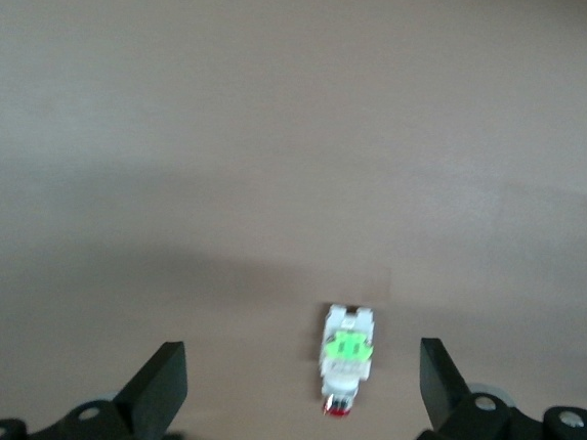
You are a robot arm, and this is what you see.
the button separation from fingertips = 6.2 in.
